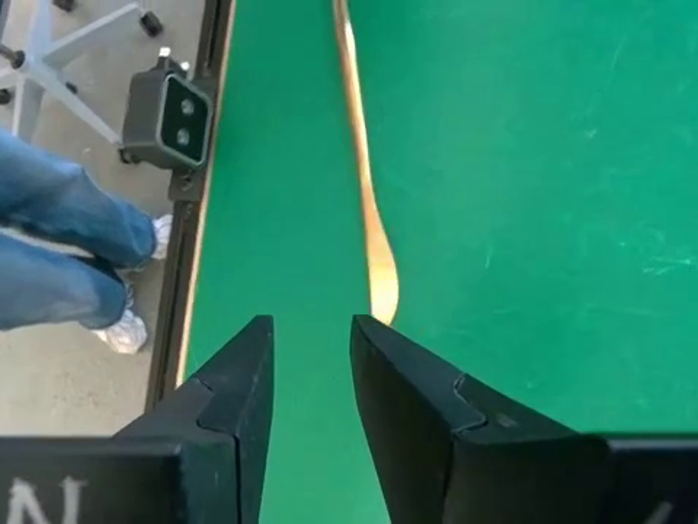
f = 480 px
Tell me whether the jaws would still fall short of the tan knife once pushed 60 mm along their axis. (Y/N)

Y

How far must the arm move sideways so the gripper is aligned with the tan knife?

44 mm to the right

